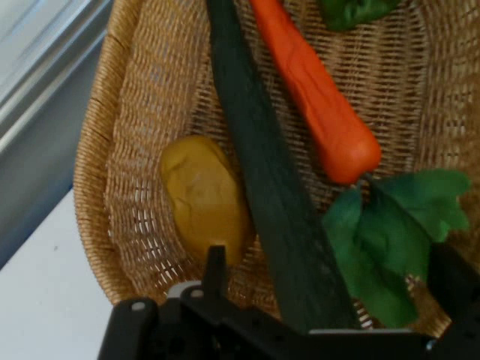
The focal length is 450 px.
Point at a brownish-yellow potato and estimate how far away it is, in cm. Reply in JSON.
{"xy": [200, 181], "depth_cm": 29.8}
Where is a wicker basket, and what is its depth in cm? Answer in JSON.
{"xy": [406, 69], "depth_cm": 34.3}
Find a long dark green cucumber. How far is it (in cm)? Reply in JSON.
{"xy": [313, 300], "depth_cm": 22.3}
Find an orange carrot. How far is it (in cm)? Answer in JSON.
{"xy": [349, 148], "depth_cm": 29.8}
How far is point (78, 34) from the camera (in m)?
0.45
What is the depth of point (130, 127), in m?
0.34
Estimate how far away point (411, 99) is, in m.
0.34
